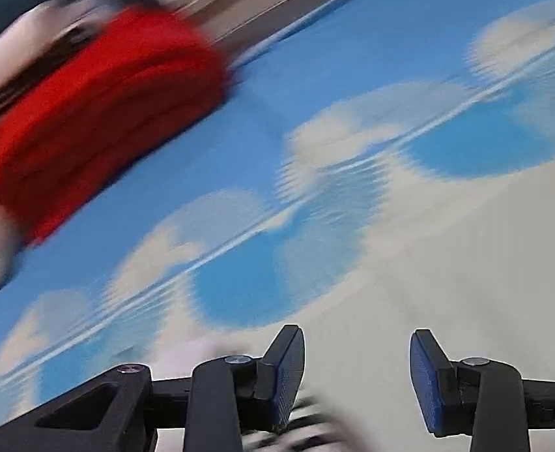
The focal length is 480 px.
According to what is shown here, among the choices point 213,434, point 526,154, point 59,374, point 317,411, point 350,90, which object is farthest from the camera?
point 350,90

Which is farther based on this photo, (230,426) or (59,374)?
(59,374)

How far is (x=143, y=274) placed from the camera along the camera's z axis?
2.118ft

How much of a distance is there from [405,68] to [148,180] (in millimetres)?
495

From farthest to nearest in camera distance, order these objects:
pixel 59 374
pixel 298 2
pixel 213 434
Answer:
pixel 298 2 > pixel 59 374 > pixel 213 434

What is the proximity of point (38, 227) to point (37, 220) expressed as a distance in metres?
0.018

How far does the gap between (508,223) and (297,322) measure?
0.663 ft

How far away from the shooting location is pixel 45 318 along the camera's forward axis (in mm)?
728

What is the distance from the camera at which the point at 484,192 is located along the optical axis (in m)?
0.409

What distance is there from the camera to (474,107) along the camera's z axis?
0.501m

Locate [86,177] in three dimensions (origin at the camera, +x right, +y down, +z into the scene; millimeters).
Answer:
(-401, -99, 961)

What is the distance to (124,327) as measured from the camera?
588 mm

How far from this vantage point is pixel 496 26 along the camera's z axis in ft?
1.979

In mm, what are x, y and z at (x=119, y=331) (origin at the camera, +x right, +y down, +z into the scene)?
(-202, 130, 586)

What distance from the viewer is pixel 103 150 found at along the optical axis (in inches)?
37.08

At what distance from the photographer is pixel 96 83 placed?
84.1cm

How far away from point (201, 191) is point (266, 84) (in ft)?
0.902

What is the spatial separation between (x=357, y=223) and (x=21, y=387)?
1.794 ft

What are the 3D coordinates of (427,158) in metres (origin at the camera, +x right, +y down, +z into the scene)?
(0.155, -0.070, 0.487)

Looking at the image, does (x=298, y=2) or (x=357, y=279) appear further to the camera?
(x=298, y=2)

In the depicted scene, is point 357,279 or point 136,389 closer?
point 136,389

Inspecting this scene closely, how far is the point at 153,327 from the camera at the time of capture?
21.76 inches

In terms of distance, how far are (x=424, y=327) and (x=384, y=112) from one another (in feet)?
1.089
